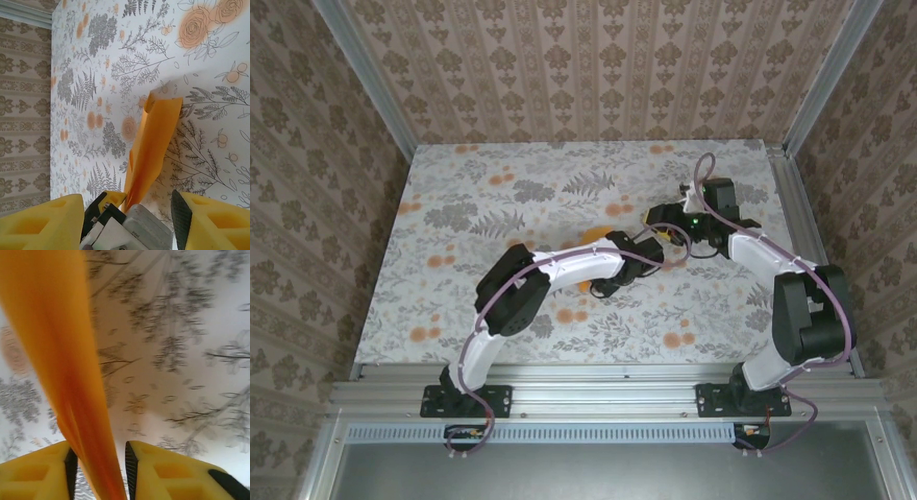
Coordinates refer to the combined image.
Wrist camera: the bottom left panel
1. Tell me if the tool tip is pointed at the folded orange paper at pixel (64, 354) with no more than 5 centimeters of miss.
yes
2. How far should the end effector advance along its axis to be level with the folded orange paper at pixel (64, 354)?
approx. 0.038 meters
